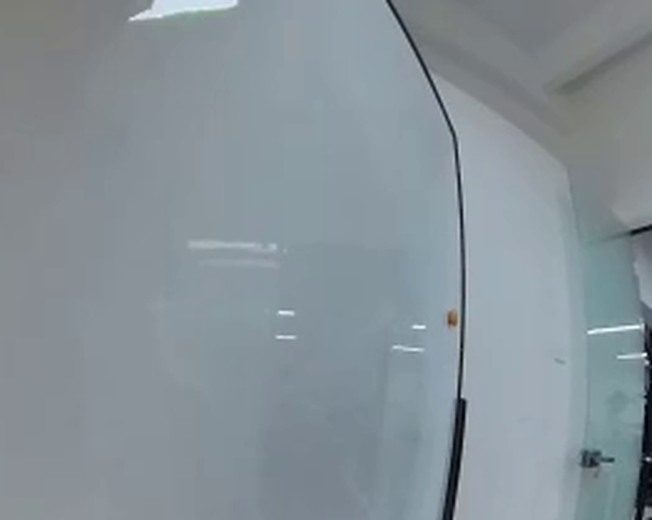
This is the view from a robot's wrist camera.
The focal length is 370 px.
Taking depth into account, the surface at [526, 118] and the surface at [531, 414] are 5.1 feet apart.
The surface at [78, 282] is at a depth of 0.4 feet.
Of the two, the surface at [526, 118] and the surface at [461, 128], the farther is the surface at [526, 118].
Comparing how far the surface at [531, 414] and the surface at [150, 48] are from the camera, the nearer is the surface at [150, 48].
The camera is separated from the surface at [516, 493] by 4.1 feet.
